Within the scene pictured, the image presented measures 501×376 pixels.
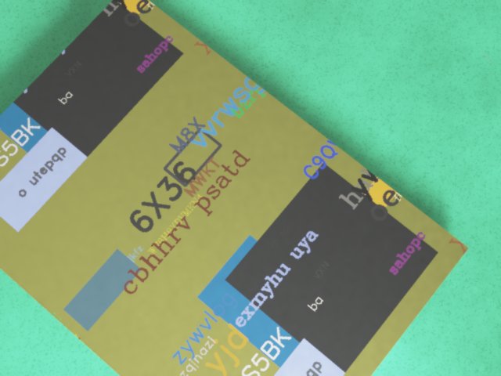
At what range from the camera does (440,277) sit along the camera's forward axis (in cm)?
35.1

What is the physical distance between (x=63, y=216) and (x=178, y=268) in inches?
2.51

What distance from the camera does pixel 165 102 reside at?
1.229ft

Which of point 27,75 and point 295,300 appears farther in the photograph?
point 27,75

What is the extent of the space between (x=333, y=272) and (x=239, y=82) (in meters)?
0.11

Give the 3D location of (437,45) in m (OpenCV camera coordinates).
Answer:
(0.105, -0.080, 0.402)

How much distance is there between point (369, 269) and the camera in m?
0.35

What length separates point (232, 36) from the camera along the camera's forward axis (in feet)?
1.32

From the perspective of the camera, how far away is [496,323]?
0.36 m

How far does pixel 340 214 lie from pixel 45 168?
15.2cm

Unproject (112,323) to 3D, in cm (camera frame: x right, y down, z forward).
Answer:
(-6.7, 6.5, 34.6)

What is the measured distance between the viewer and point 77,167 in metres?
0.37

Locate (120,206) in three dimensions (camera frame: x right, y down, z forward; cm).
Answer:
(-6.5, 0.9, 36.0)

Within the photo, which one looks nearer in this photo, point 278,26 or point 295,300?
point 295,300

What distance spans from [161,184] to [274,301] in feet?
0.27

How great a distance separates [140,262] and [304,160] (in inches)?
3.81

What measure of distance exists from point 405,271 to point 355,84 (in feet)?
0.36

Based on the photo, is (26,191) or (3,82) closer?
(26,191)

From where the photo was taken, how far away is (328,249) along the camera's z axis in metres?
0.35

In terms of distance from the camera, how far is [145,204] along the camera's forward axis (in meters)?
0.36

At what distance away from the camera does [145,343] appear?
13.52 inches
